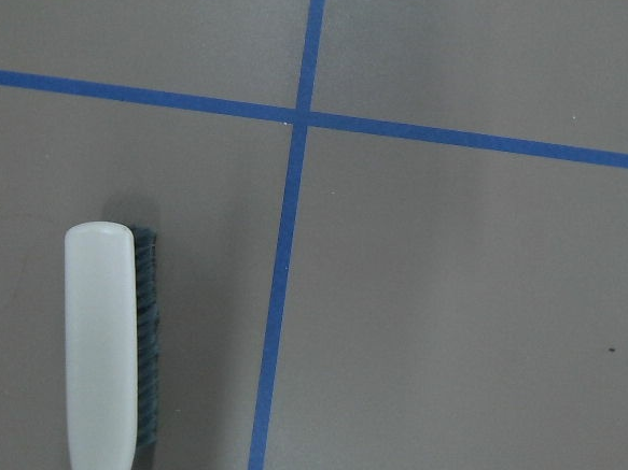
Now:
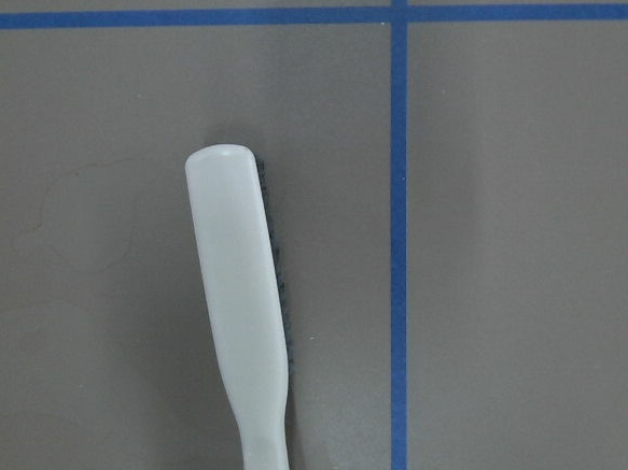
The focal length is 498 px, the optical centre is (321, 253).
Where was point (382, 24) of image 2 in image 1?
[285, 124]
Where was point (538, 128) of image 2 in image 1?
[415, 238]
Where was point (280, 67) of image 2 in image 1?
[184, 148]
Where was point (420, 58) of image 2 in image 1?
[316, 159]
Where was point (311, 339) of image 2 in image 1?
[177, 411]
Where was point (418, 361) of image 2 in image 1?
[277, 445]
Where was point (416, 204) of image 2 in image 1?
[294, 294]
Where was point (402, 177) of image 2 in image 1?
[285, 267]
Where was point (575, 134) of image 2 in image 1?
[449, 249]
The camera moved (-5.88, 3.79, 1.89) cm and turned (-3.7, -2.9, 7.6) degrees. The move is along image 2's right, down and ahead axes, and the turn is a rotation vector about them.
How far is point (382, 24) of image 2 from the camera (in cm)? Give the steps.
Same point in image 1: (285, 124)
Lens distortion: small
Corrected for the turn = (285, 124) rotated by (3.7, 2.9, -7.6) degrees = (291, 94)
Disparity in x = 291 − 382 = -91 px
Pixels from centre = 291 − 321 = -30 px
Depth = (focal length × move right − pixels from centre × move ahead) / disparity = (498 × (-5.88) − (-30) × 1.89) / (-91) = (-2928.24 − (-56.7)) / (-91) = -2871.54 / (-91) = 31.6 cm
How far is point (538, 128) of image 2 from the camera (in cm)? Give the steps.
Same point in image 1: (415, 238)
Lens distortion: small
Corrected for the turn = (415, 238) rotated by (3.7, 2.9, -7.6) degrees = (437, 191)
Disparity in x = 437 − 538 = -101 px
Pixels from centre = 437 − 321 = 116 px
Depth = (focal length × move right − pixels from centre × move ahead) / disparity = (498 × (-5.88) − 116 × 1.89) / (-101) = (-2928.24 − 219.24) / (-101) = -3147.48 / (-101) = 31.2 cm
